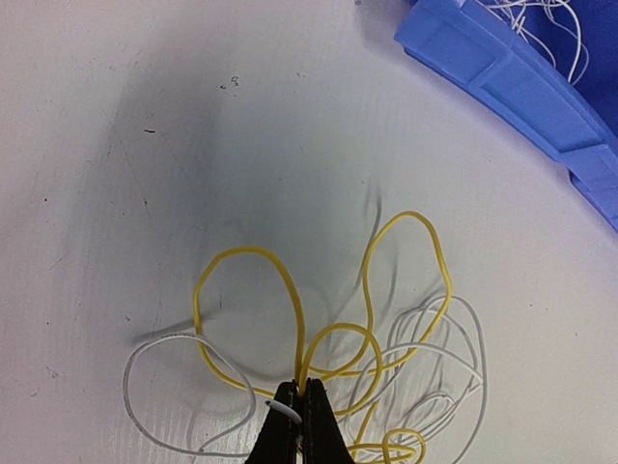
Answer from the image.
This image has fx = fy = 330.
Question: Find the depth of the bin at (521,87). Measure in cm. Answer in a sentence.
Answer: Measured from the camera, the bin at (521,87) is 11.2 cm away.

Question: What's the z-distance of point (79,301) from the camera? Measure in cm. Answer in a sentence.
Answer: Point (79,301) has a depth from the camera of 10.5 cm.

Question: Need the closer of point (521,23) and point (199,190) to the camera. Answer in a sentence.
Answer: Between point (199,190) and point (521,23), the nearer to the camera turns out to be point (199,190).

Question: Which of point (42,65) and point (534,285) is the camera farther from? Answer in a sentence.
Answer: Out of point (42,65) and point (534,285), the one further from the camera is point (534,285).

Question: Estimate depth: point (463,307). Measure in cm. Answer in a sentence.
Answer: Along the camera's viewing axis, point (463,307) is 14.4 cm out.

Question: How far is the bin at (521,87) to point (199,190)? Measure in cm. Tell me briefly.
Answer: Straight-line distance, the bin at (521,87) to point (199,190): 14.3 cm.

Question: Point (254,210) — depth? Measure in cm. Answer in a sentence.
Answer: By my estimate, point (254,210) is 12.4 cm from the camera.

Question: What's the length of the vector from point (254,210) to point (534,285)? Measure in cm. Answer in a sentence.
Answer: The vector from point (254,210) to point (534,285) has a length of 16.6 cm.

